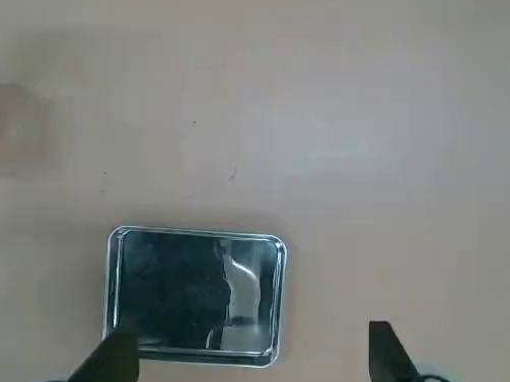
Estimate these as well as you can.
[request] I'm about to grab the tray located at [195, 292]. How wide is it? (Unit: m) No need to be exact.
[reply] 0.26 m
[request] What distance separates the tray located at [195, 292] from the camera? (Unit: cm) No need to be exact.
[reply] 59 cm
